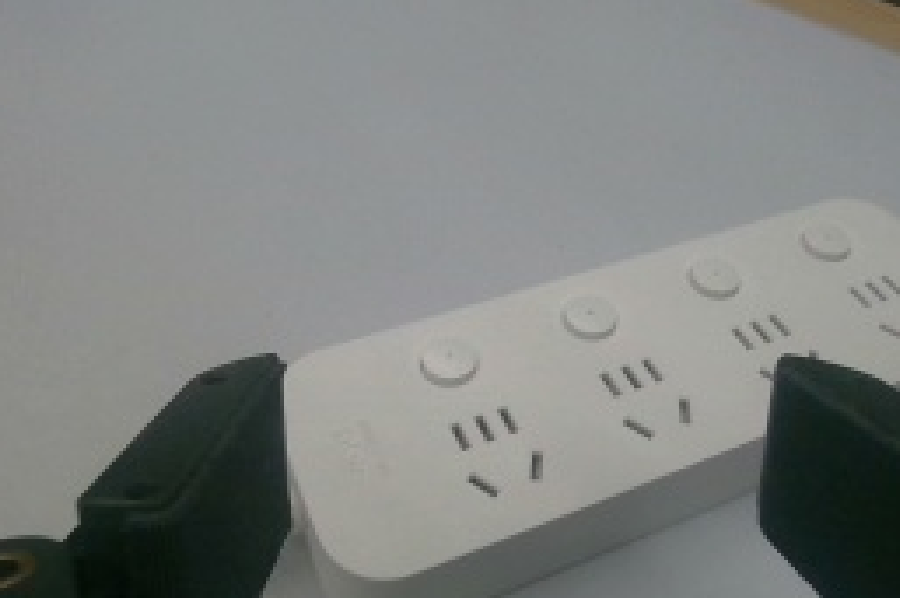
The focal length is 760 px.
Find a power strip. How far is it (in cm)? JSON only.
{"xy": [530, 424], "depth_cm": 18.5}
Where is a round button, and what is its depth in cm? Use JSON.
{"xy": [586, 316], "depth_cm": 20.6}
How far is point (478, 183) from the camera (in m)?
0.294
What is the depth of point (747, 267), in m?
0.224
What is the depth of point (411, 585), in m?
0.164
